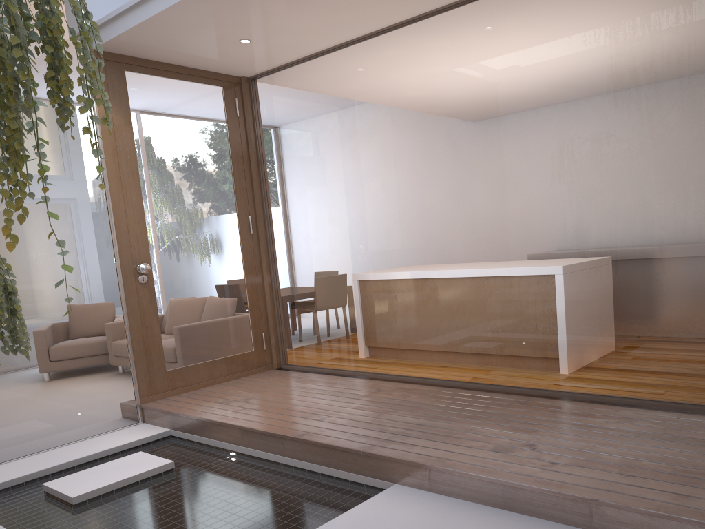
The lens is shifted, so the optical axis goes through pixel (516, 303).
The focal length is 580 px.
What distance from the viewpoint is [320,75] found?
433 centimetres

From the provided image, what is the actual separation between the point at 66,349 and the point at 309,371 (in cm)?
168

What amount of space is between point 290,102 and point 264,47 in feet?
1.62

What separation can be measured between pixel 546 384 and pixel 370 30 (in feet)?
8.82

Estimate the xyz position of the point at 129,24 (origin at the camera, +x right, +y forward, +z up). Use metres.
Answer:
(-2.42, 3.59, 1.73)

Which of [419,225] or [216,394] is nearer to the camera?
[419,225]

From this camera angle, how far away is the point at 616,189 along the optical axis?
318cm

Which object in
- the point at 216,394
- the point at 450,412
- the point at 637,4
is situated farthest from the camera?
the point at 216,394

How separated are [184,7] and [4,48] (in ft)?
7.94

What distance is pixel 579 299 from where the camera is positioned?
3397mm

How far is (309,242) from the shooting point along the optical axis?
15.3ft

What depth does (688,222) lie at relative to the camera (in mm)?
2989

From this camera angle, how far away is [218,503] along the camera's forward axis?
2.85 meters

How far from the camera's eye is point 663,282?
122 inches

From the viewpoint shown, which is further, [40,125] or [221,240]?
[221,240]

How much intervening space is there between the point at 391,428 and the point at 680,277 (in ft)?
5.77

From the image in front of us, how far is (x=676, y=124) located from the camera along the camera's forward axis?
2956 mm

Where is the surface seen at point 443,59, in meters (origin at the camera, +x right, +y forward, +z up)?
(-0.49, 3.70, 1.56)

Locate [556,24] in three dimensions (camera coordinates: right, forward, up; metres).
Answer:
(0.20, 3.24, 1.56)

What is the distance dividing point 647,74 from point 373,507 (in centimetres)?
249

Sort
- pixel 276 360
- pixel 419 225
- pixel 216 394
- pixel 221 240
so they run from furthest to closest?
pixel 276 360 > pixel 221 240 > pixel 216 394 > pixel 419 225

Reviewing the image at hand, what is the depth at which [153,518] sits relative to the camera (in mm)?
2749

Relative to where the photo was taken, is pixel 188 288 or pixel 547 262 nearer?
pixel 547 262
